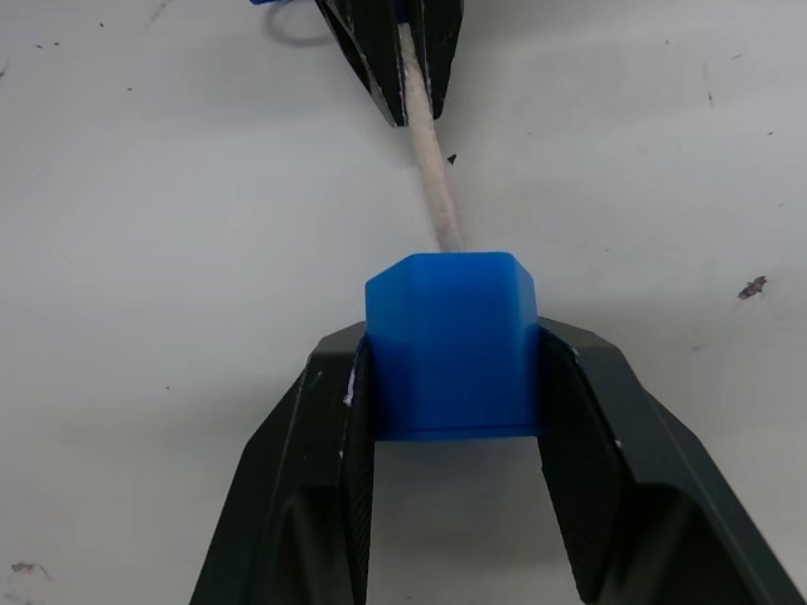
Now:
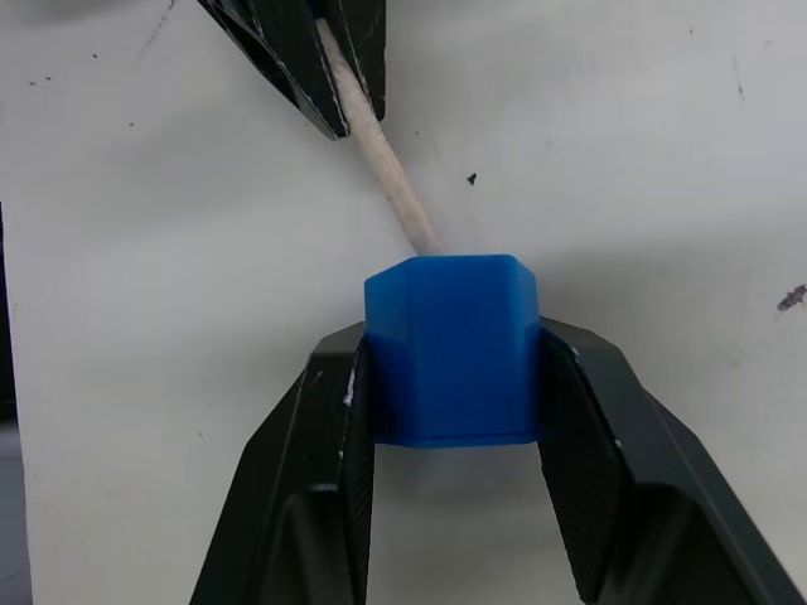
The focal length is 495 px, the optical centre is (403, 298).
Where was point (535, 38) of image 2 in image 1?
[563, 67]
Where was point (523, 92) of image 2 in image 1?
[550, 109]
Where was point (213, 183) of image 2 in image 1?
[278, 151]
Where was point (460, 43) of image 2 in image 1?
[501, 63]
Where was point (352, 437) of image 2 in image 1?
on the gripper
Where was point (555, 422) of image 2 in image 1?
on the gripper
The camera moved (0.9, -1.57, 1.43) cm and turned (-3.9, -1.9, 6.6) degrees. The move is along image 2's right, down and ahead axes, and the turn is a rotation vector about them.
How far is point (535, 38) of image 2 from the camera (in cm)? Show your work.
Same point in image 1: (563, 67)
Lens distortion: small
Corrected for the turn = (563, 67) rotated by (3.9, 1.9, -6.6) degrees = (556, 3)
Parallax in y = 3 - 38 = -35 px
Pixels from centre = 3 - 298 = -295 px
Depth = (focal length × move down - pixels from centre × move ahead) / parallax = (495 × (-1.57) - (-295) × 1.43) / (-35) = (-777.15 - (-421.85)) / (-35) = -355.3 / (-35) = 10.2 cm
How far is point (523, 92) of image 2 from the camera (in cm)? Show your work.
Same point in image 1: (550, 109)
Lens distortion: small
Corrected for the turn = (550, 109) rotated by (3.9, 1.9, -6.6) degrees = (547, 50)
Parallax in y = 50 - 92 = -42 px
Pixels from centre = 50 - 298 = -248 px
Depth = (focal length × move down - pixels from centre × move ahead) / parallax = (495 × (-1.57) - (-248) × 1.43) / (-42) = (-777.15 - (-354.64)) / (-42) = -422.51 / (-42) = 10.1 cm
